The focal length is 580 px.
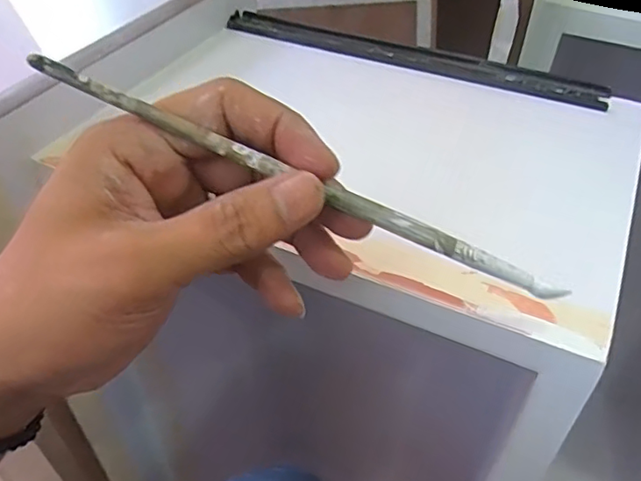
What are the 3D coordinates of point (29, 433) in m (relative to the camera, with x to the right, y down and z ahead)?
(-0.123, 0.081, 0.244)

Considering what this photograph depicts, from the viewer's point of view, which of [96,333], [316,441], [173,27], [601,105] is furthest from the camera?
[316,441]

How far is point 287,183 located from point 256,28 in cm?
30.2

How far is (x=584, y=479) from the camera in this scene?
0.95 meters

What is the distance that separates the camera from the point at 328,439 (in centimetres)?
73.9

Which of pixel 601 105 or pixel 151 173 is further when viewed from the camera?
pixel 601 105

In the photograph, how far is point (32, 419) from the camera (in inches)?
9.61

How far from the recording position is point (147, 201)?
0.645 feet

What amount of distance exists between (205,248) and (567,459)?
99.0 cm

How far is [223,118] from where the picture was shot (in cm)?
20.1

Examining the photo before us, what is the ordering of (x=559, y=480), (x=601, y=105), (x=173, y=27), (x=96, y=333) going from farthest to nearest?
(x=559, y=480) > (x=173, y=27) > (x=601, y=105) > (x=96, y=333)

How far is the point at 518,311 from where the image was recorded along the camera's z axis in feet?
0.81

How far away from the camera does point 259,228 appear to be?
0.19 meters

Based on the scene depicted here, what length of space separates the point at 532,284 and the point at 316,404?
21.58 inches

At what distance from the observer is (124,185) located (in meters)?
0.19

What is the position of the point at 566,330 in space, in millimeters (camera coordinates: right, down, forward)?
(102, 37, 238)

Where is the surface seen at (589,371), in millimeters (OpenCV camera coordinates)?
(110, 53, 235)

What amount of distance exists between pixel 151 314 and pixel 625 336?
899mm

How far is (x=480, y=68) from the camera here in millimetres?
401

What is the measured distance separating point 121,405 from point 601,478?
806mm

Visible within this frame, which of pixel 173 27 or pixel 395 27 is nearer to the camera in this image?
pixel 173 27

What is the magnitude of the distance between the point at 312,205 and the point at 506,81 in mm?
249
